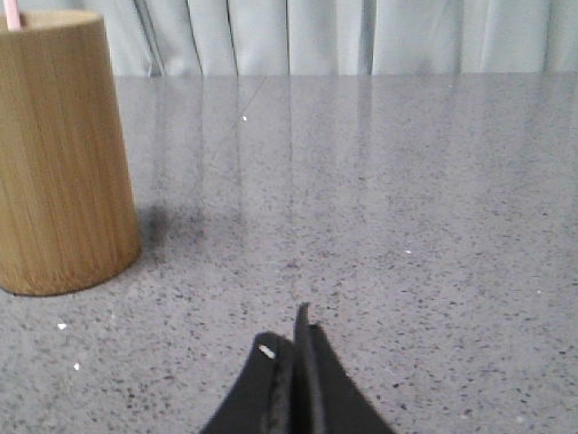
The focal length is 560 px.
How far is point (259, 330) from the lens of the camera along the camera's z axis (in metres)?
0.261

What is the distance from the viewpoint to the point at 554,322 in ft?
0.852

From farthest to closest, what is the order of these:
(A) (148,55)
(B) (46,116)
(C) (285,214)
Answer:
1. (A) (148,55)
2. (C) (285,214)
3. (B) (46,116)

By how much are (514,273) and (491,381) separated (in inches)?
3.52

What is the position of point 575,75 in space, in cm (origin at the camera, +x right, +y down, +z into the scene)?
(35.0, -17.4, 70.3)

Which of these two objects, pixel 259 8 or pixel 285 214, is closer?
pixel 285 214

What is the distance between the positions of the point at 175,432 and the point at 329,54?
24.46 inches

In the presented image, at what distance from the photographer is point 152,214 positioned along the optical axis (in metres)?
0.377

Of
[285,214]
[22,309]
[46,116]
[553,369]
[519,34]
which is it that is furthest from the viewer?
[519,34]

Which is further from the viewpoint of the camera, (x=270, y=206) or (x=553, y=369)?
(x=270, y=206)

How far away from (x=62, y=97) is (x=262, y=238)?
5.48 inches

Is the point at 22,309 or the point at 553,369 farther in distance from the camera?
the point at 22,309

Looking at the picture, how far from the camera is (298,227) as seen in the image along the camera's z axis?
13.91 inches

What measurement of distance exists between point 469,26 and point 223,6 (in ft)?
1.023

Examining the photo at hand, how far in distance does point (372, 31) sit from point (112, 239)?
1.774ft

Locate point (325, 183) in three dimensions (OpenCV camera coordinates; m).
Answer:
(0.027, -0.025, 0.417)

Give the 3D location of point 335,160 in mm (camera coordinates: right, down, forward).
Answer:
(38, -46, 459)

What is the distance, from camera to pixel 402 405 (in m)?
0.216

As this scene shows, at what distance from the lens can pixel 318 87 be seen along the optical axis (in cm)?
69.0

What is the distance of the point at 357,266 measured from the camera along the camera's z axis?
0.310 m

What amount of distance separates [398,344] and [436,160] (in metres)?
0.237

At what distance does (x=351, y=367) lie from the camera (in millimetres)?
236

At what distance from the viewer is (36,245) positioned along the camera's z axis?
27.8cm
